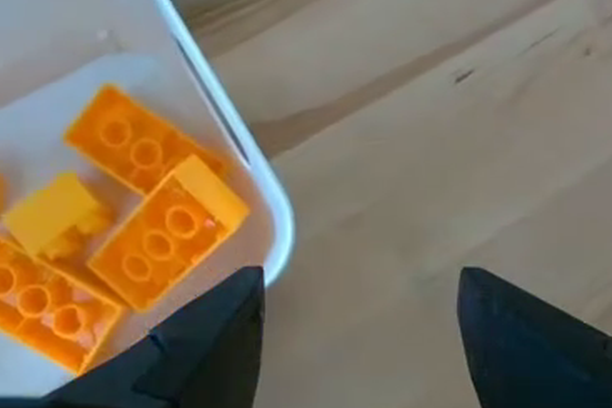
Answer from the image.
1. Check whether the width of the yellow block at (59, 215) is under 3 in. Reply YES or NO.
YES.
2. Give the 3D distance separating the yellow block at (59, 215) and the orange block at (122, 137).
1.6 in.
